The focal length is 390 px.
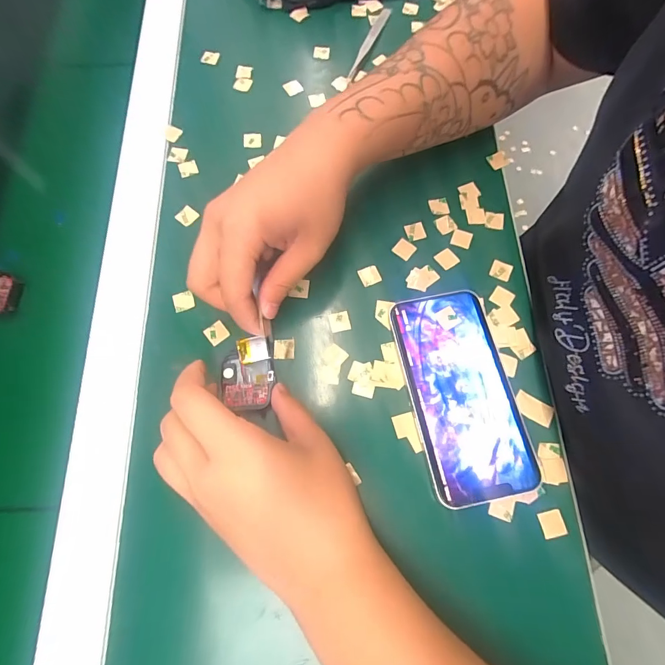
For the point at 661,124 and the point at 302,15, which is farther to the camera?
the point at 302,15

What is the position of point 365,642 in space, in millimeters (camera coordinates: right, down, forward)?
(15, 141, 177)

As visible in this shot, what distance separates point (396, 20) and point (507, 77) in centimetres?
19.4

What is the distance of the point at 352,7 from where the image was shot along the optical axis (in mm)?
407

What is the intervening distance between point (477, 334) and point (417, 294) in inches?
2.11

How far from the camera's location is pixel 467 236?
0.320 m

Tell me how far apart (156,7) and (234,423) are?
0.484 meters

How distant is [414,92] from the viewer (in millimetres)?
261

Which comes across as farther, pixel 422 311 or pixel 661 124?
pixel 422 311

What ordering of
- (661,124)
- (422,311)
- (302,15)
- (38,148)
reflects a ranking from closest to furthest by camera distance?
(661,124)
(422,311)
(302,15)
(38,148)

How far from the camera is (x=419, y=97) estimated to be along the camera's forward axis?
26.3 cm

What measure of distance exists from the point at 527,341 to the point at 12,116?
111.2 centimetres

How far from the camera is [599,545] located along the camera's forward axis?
24.2 centimetres

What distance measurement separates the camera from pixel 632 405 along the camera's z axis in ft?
0.670

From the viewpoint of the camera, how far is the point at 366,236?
12.60 inches

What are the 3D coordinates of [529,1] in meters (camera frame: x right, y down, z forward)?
(0.138, -0.231, 0.272)

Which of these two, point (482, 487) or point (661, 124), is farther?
point (482, 487)

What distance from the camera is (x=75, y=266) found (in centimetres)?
108.8

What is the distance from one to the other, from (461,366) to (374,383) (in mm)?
63

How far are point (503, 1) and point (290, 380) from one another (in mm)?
303

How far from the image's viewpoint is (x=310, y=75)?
0.384 meters

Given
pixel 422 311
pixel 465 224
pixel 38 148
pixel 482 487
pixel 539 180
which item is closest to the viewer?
pixel 482 487

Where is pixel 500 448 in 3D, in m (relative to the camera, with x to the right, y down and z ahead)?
(0.112, 0.077, 0.259)
